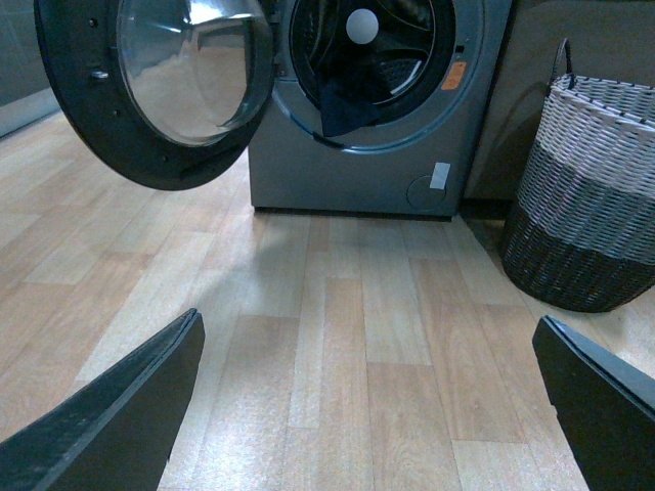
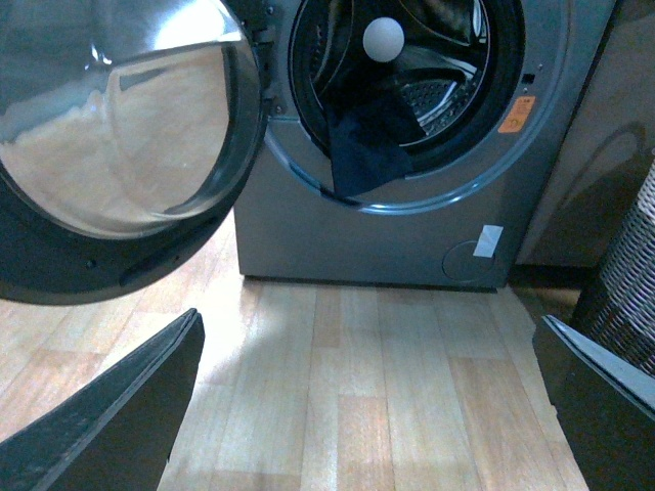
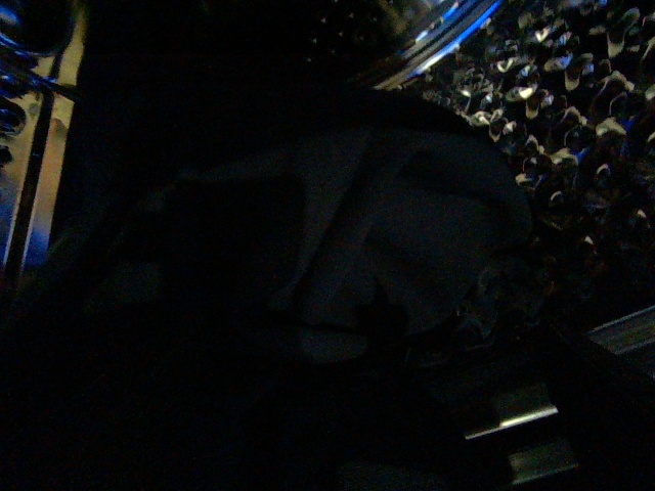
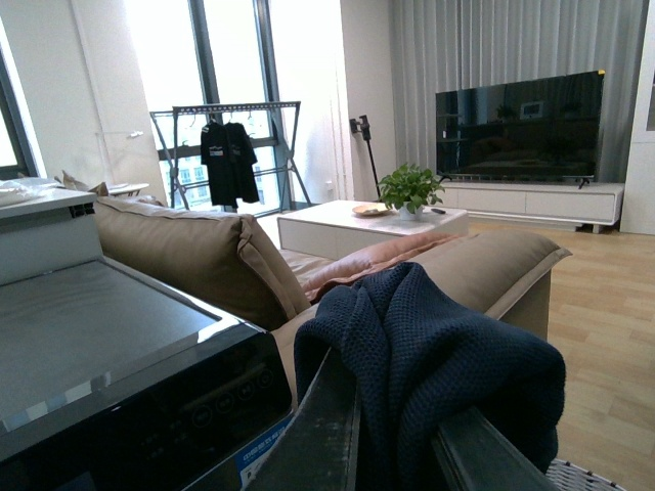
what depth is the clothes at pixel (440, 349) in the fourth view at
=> 71 mm.
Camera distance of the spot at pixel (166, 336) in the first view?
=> 88 mm.
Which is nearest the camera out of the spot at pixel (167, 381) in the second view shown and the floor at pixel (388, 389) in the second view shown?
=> The spot at pixel (167, 381) in the second view shown.
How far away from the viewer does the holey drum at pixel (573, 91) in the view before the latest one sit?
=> 290 mm.
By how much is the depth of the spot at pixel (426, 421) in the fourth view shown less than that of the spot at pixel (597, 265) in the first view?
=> 782 mm.
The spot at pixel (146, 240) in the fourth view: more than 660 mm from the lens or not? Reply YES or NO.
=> YES.
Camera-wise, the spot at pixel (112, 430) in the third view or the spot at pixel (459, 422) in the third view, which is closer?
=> The spot at pixel (112, 430) in the third view.
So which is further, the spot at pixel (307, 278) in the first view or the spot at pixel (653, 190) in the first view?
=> The spot at pixel (307, 278) in the first view.
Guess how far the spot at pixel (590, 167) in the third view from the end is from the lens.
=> 791 mm.
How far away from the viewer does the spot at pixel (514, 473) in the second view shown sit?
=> 618 mm.
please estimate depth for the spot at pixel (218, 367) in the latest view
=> 372 mm.
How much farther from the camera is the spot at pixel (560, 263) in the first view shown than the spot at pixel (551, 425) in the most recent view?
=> 805 mm.
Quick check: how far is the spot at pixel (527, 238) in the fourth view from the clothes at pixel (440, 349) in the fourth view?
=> 1160 mm.
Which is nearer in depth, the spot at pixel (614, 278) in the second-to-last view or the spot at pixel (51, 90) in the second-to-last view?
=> The spot at pixel (614, 278) in the second-to-last view.
